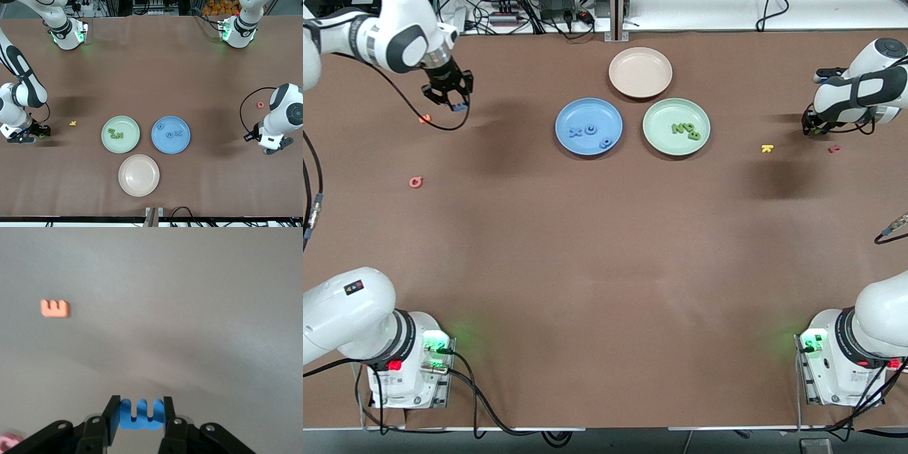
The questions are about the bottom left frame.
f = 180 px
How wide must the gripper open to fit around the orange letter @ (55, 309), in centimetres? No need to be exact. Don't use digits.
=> two centimetres
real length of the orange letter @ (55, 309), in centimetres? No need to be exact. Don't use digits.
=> four centimetres
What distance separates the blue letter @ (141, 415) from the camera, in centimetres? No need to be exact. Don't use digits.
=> fifteen centimetres
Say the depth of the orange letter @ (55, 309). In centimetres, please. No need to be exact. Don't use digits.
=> twenty-three centimetres
